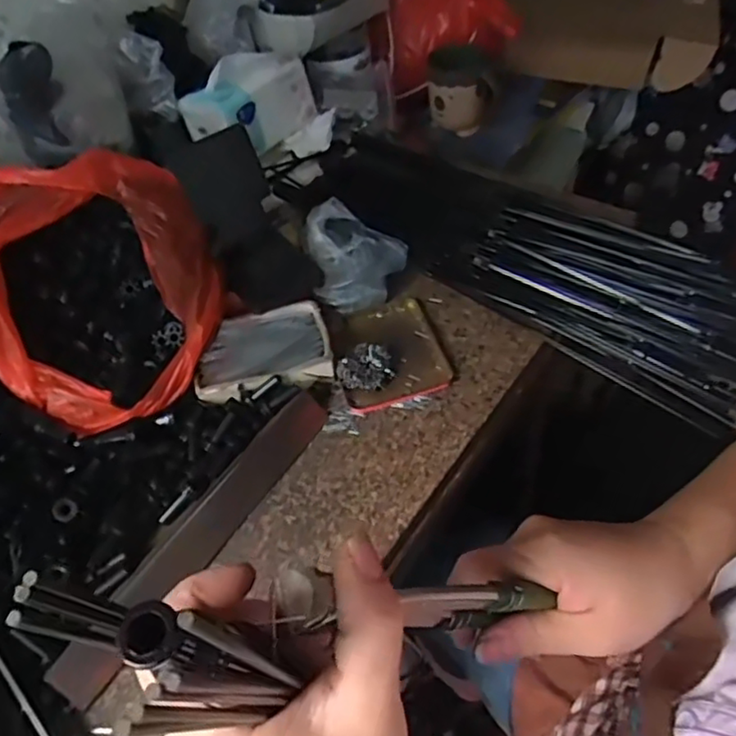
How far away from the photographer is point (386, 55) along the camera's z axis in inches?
36.12

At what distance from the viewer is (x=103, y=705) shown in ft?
1.48

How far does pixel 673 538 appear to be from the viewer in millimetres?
306

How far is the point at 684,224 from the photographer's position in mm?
1384

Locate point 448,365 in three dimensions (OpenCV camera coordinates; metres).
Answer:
(0.076, -0.002, 0.607)

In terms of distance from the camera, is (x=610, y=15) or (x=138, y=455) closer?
(x=138, y=455)

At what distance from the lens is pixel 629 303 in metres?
0.59

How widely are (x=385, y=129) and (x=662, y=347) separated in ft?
1.55

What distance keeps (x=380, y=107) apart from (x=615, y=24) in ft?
1.62

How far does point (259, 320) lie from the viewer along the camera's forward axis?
631 millimetres

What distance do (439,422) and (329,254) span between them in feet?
0.71

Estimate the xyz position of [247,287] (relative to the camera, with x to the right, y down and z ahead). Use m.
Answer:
(-0.127, -0.086, 0.685)

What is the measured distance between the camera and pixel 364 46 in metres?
0.91

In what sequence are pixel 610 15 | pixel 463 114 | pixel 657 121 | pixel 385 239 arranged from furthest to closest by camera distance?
pixel 657 121, pixel 610 15, pixel 463 114, pixel 385 239

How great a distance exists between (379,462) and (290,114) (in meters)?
0.50

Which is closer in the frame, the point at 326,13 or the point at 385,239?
the point at 385,239

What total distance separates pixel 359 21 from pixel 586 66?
1.210 feet

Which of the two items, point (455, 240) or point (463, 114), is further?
point (463, 114)

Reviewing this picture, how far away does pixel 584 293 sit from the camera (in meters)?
0.62

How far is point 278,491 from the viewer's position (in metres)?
0.54

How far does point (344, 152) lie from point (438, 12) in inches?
10.72

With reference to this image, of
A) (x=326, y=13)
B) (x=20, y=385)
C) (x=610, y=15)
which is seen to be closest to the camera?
(x=20, y=385)

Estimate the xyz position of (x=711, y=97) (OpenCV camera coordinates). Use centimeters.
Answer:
(64.4, -50.7, 121.3)
